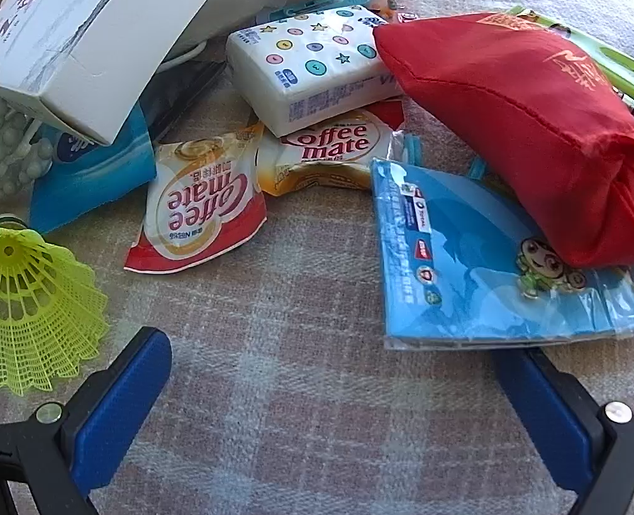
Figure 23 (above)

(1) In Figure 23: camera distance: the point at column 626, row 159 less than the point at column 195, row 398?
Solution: yes
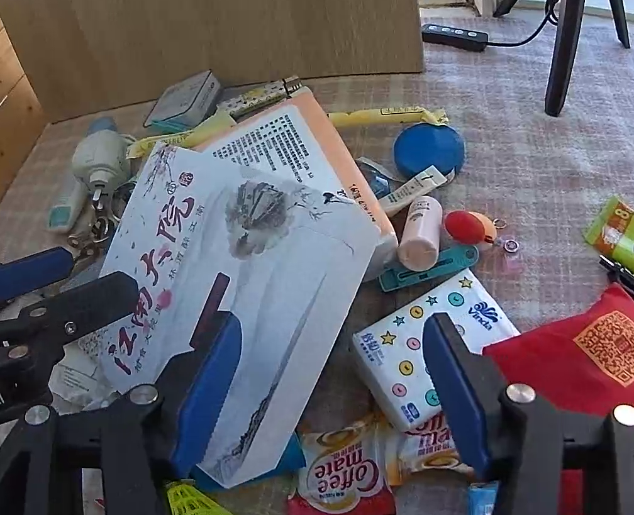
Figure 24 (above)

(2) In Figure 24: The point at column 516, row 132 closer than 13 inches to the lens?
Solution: yes
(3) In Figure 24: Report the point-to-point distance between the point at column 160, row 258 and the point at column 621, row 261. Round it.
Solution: approximately 10 inches
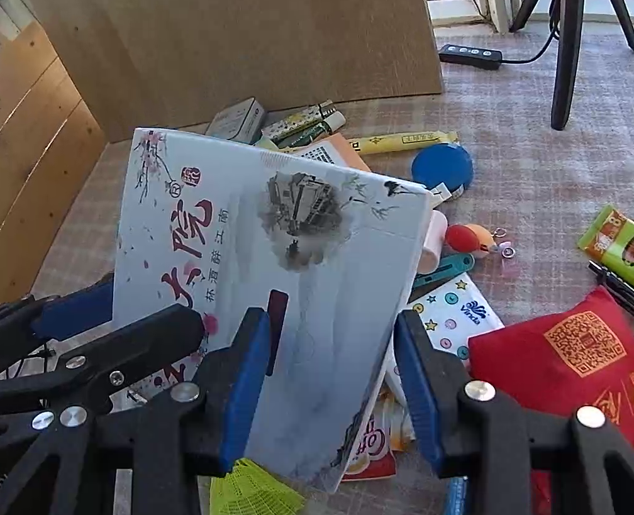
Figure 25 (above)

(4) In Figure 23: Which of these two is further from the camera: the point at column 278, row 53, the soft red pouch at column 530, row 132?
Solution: the point at column 278, row 53
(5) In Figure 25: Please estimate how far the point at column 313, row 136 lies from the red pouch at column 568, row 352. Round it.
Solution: approximately 11 inches
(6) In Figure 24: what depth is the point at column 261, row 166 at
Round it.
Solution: approximately 8 inches
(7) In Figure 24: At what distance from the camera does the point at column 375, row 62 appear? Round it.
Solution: approximately 12 inches
